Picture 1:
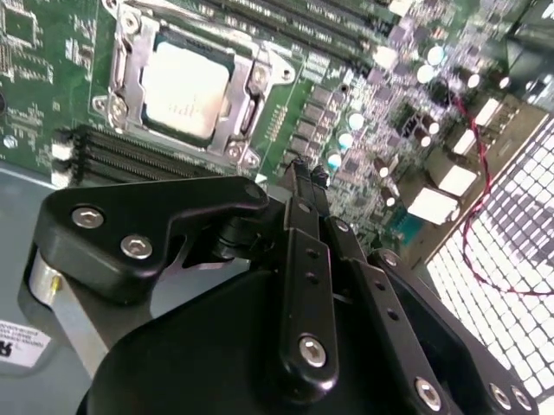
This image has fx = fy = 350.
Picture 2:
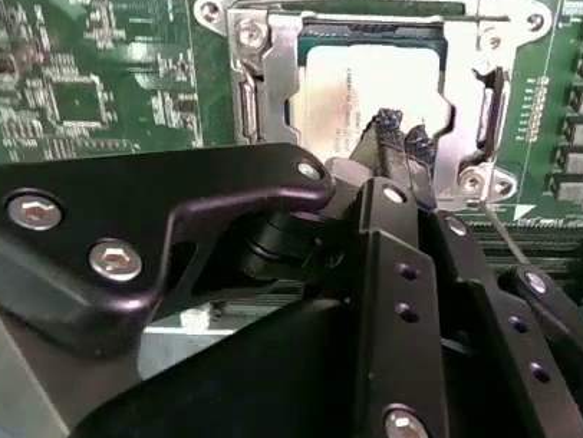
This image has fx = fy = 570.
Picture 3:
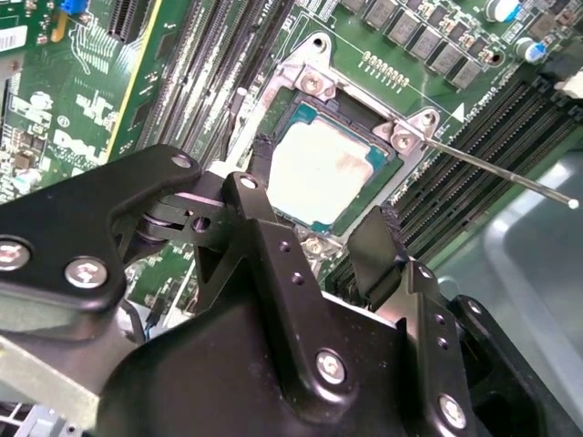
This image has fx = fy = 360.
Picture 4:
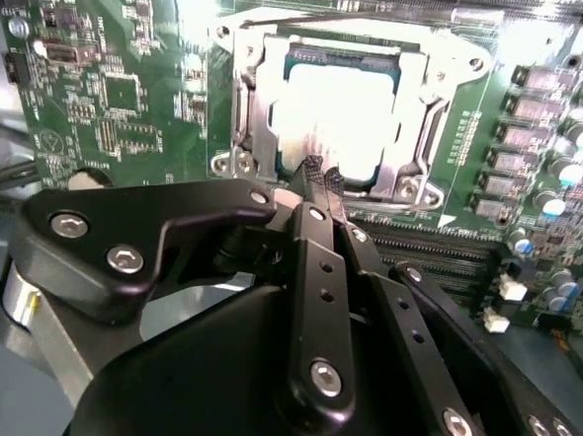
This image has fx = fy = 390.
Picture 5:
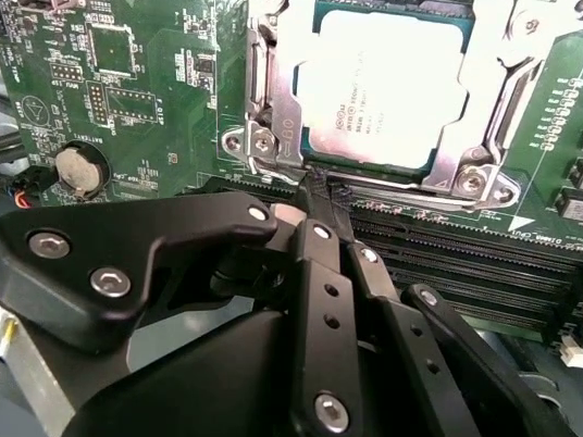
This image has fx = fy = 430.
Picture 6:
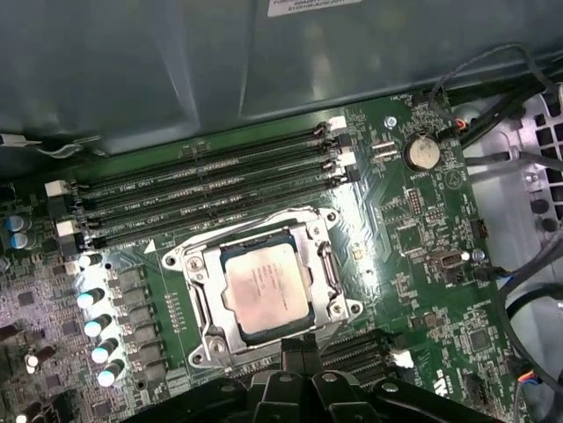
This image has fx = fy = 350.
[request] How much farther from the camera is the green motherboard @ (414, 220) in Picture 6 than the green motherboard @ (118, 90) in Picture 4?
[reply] 0.049 meters
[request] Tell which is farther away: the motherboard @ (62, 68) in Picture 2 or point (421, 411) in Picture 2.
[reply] the motherboard @ (62, 68) in Picture 2
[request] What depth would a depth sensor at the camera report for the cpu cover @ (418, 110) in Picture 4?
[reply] roughly 0.147 meters
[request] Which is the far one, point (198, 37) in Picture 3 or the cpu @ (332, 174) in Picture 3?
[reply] the cpu @ (332, 174) in Picture 3
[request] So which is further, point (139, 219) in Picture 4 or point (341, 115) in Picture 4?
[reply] point (341, 115) in Picture 4
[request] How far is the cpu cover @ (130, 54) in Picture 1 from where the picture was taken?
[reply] roughly 0.177 meters
